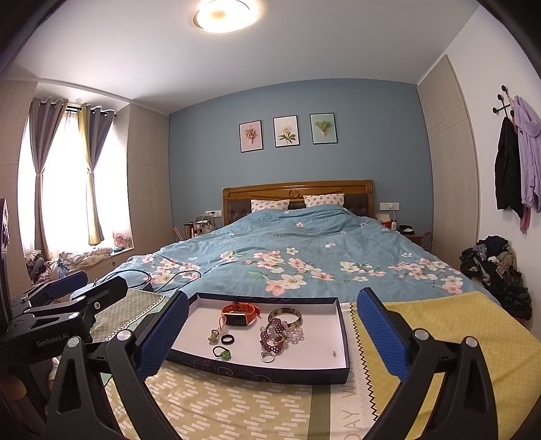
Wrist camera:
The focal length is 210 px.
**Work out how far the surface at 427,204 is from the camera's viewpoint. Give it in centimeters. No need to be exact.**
203 centimeters.

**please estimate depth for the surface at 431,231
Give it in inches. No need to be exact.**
82 inches.

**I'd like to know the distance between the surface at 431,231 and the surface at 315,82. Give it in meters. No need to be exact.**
2.41 meters.

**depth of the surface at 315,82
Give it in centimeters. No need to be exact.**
209 centimeters.

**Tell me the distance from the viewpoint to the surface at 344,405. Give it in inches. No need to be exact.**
6 inches.

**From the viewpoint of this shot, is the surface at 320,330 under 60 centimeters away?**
Yes.

